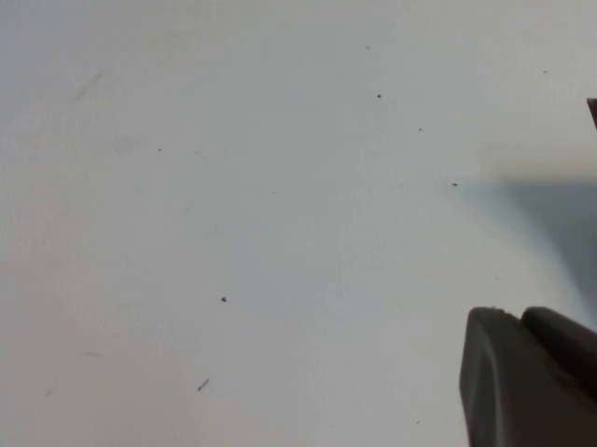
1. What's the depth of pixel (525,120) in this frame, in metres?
Pixel (525,120) sits about 0.310 m away.
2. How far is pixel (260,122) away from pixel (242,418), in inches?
They're about 6.4 in apart.
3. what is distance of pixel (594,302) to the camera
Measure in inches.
Roughly 9.7 in from the viewpoint.
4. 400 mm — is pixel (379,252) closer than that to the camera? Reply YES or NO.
YES
